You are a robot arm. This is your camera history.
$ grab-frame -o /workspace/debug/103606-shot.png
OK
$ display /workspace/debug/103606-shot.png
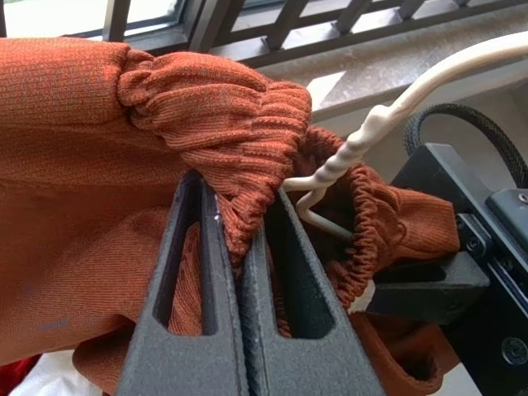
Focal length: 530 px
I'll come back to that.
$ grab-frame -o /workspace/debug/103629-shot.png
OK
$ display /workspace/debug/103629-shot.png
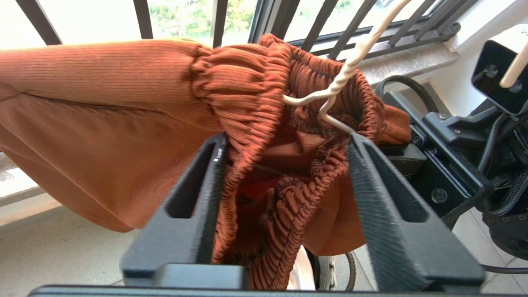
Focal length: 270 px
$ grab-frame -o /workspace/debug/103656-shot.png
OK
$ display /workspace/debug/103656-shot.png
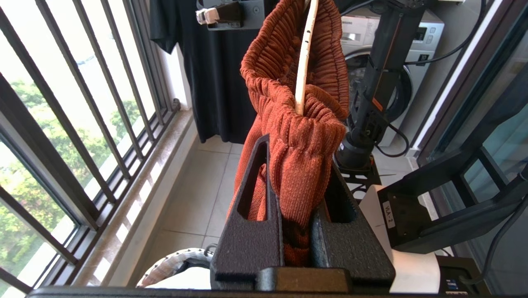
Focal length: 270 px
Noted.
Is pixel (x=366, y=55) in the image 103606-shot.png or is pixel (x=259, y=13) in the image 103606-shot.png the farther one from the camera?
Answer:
pixel (x=366, y=55) in the image 103606-shot.png
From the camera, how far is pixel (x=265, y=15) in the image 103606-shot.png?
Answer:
76.0 cm
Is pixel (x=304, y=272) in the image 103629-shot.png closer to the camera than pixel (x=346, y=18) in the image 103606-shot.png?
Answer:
yes
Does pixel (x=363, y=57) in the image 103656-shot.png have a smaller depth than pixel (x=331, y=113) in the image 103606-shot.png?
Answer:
no
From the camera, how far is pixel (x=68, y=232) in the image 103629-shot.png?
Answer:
80.5 cm
